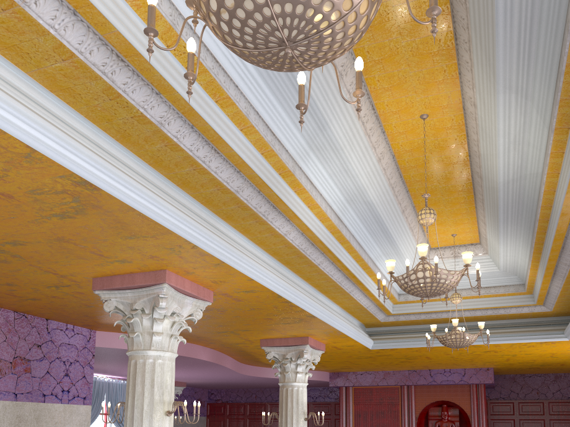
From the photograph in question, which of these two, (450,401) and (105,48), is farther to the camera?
(450,401)

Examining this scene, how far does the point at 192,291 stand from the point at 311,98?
268cm

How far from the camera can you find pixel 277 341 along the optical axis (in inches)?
406

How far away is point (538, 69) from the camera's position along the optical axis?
4.71 m

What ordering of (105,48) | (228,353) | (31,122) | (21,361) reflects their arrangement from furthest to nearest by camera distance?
(228,353) → (21,361) → (105,48) → (31,122)

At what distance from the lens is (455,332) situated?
8.71m

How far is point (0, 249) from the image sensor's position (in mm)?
5483

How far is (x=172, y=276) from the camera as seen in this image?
6125 mm

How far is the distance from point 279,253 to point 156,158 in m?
2.73

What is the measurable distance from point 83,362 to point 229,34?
8.54 metres

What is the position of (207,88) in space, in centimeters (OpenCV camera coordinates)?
(-60, -93, 450)

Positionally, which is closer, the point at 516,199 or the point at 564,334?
the point at 516,199

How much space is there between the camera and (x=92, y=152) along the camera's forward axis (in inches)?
157

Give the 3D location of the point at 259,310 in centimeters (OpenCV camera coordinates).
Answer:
(-39, 146, 799)

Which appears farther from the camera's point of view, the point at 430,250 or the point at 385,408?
the point at 385,408

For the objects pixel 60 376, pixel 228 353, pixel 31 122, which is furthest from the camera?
pixel 228 353

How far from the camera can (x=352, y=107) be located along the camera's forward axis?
5843 millimetres

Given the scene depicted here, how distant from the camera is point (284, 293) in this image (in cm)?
712

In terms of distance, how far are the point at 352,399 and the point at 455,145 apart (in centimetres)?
1142

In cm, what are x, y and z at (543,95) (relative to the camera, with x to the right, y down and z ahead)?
(223, -98, 493)

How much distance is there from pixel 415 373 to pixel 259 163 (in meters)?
12.1

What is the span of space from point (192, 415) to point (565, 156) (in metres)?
17.1

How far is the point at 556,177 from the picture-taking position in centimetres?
573
